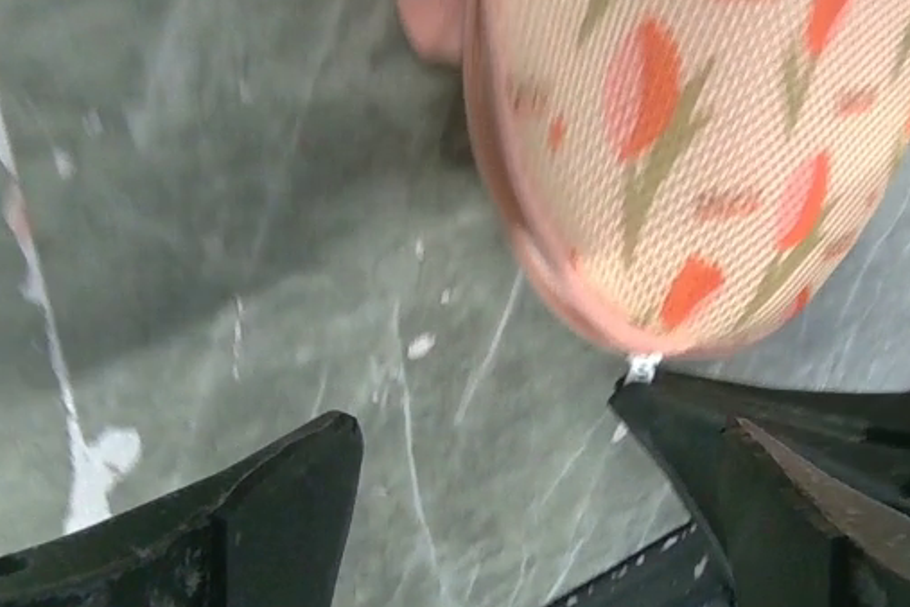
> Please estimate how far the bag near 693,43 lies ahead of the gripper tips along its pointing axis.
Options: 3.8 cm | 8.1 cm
8.1 cm
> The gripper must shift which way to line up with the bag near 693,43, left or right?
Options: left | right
right
